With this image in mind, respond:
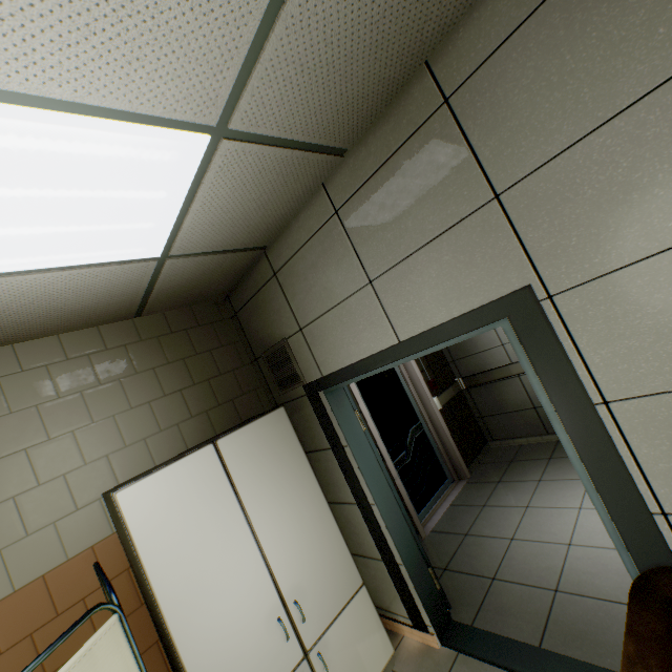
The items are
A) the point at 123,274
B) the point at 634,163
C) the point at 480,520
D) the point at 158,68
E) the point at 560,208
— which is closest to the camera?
the point at 158,68

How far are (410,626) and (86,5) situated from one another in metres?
3.82

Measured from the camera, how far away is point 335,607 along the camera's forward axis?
2.37m

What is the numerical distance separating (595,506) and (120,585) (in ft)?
9.23

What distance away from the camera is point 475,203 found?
1.53 metres

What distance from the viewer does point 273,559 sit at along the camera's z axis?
2.23m

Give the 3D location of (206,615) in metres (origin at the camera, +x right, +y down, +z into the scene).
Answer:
(-0.74, 1.60, 1.92)

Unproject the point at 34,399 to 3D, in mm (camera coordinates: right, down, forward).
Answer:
(-2030, 427, 2260)

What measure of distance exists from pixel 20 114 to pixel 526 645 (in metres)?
3.67

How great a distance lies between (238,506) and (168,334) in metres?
1.58

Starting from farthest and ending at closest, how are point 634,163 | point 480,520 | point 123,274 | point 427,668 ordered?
point 480,520 → point 427,668 → point 123,274 → point 634,163

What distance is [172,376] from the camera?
2838 millimetres

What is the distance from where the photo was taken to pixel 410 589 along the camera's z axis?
8.46 feet

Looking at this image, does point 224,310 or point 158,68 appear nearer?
point 158,68

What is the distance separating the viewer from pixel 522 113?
1.32 m

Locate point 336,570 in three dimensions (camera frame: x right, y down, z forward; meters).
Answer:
(0.00, 1.72, 2.47)

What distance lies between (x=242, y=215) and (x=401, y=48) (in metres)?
1.16

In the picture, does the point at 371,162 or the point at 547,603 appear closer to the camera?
the point at 371,162

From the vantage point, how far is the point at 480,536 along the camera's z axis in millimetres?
3465

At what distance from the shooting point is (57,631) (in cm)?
197

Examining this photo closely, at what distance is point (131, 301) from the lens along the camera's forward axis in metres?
2.47

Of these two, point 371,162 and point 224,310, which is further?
point 224,310

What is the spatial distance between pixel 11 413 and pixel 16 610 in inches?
44.4
